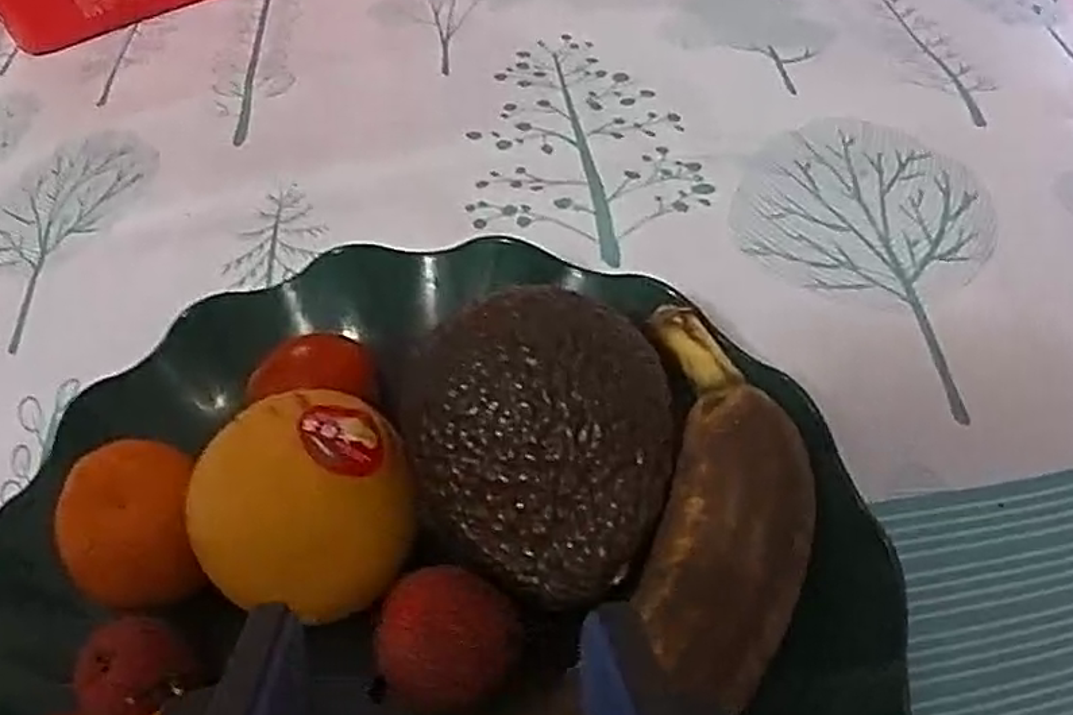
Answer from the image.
Query: If this photo were flipped horizontally, left to right, would the overripe brown bananas @ x=733, y=534 be on the left or right side of the small red bumpy lychee-like fruit @ x=444, y=637?
Result: left
Query: Suppose the dark brown rough-skinned avocado @ x=543, y=443 slid a tiny bit left within the picture. Would its on-screen distance from the overripe brown bananas @ x=733, y=534 grow?
Result: yes
Query: Treating the image as a 2D array with row 0 at the bottom, is the small red bumpy lychee-like fruit @ x=444, y=637 in a higher-numbered row than the dark brown rough-skinned avocado @ x=543, y=443?
Result: no
Query: With a dark bar growing down from the image's top, would the red sticker @ x=342, y=441 stay uncovered longer than the small red bumpy lychee-like fruit @ x=444, y=637?
Result: no
Query: To drag the red sticker @ x=342, y=441 toward the centre of the photo, which way should it be pulled, left or right?
Result: right
Query: Is it a mistake to try to cover the small red bumpy lychee-like fruit @ x=444, y=637 with a cloth cut exactly to the outline of the dark brown rough-skinned avocado @ x=543, y=443?
Result: no
